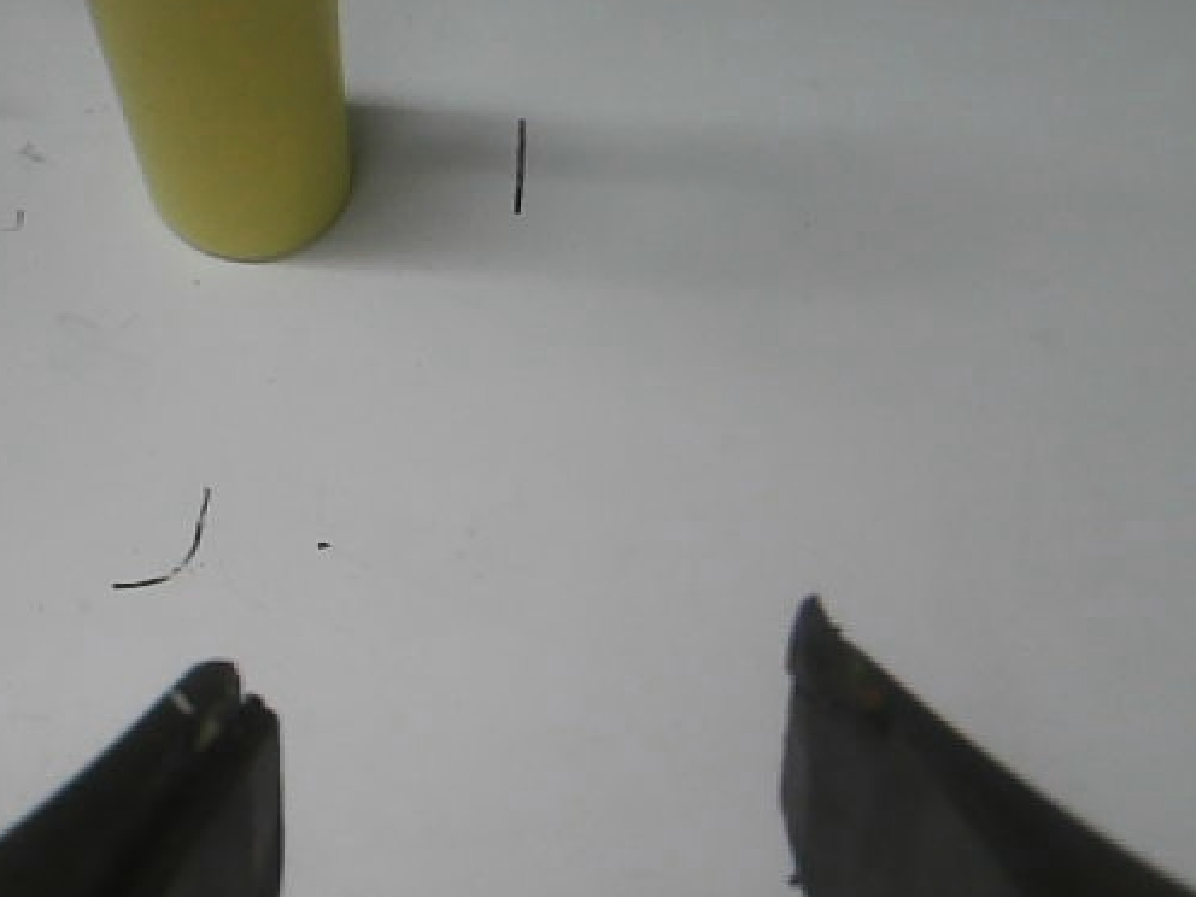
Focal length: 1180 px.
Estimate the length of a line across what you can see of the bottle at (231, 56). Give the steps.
True size ≈ 5.9 cm
Opposite edges: (110, 66), (338, 48)
Size in the image = √((338 − 110)² + (66 − 48)²) = 229 px
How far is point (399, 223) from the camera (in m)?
0.380
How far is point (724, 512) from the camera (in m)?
0.344
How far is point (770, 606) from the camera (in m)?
0.332
